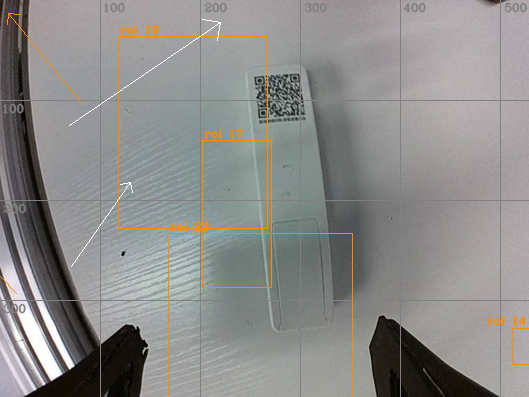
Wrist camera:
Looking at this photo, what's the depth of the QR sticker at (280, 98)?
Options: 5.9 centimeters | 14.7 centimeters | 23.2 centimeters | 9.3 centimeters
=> 14.7 centimeters
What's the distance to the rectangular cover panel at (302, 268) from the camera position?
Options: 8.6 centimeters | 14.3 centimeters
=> 14.3 centimeters
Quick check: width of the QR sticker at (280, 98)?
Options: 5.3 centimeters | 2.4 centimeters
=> 2.4 centimeters
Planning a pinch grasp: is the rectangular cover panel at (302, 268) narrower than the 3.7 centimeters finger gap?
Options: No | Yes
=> Yes
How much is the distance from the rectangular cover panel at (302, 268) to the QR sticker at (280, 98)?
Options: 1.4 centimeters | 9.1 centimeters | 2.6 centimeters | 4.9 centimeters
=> 9.1 centimeters
